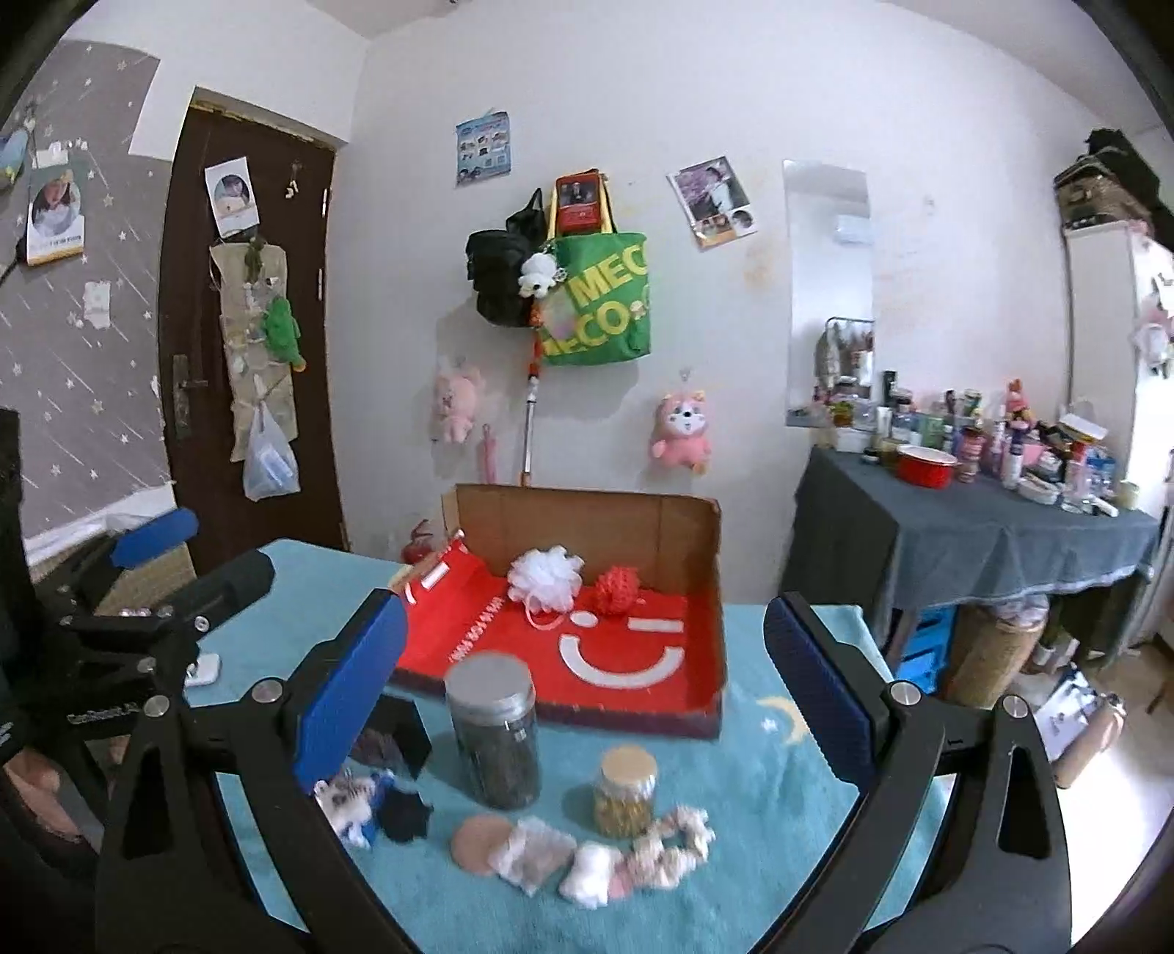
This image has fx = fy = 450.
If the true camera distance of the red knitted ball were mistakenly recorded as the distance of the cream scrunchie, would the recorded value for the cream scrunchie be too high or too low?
too high
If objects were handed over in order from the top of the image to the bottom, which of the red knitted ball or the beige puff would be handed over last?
the beige puff
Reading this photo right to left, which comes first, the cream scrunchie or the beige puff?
the cream scrunchie
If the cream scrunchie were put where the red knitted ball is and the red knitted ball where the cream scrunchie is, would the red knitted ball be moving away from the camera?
no
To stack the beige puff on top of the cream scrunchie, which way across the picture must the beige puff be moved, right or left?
right
